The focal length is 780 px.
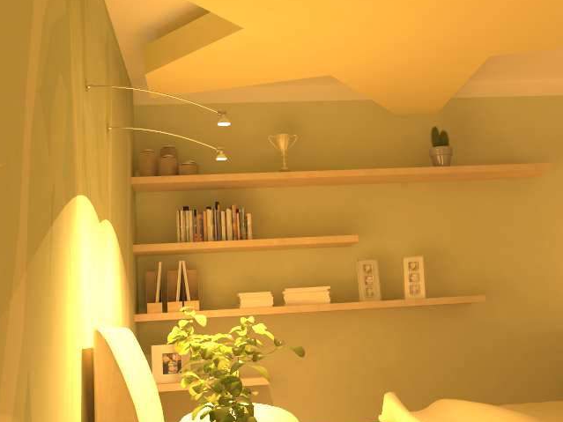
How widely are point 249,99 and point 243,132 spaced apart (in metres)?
0.22

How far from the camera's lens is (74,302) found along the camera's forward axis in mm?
2506

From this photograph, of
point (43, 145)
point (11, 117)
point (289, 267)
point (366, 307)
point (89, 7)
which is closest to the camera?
point (11, 117)

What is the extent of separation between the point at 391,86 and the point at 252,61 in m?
0.93

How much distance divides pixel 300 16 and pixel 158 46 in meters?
0.91

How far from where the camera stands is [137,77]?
4.75m

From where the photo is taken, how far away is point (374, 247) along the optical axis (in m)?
4.99

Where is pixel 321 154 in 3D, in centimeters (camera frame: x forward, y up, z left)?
(504, 36, -26)

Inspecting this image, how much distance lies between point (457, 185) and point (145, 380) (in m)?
2.66

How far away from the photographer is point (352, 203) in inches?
197

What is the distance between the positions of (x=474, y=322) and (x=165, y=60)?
2577mm

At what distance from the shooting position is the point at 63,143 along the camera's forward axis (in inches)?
95.5

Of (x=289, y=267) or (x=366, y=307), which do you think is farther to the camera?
(x=289, y=267)

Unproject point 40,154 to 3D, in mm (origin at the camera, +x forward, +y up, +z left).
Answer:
(2066, 148, 633)

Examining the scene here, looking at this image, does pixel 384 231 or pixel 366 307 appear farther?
pixel 384 231

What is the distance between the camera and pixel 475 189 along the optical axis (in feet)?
16.7

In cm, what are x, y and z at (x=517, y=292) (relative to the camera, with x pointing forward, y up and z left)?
(503, -52, -153)

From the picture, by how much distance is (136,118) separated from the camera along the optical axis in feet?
16.3

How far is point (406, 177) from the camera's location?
4.88m

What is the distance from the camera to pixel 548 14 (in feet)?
11.2

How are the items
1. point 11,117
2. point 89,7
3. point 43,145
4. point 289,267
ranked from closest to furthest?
point 11,117 < point 43,145 < point 89,7 < point 289,267

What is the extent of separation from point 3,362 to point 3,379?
0.03 m
